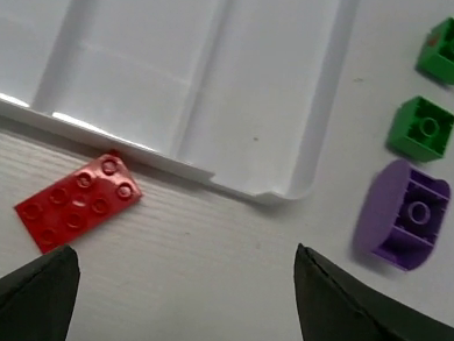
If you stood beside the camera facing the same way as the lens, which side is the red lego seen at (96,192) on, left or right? Left
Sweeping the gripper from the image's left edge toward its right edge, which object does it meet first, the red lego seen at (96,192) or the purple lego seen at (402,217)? The red lego
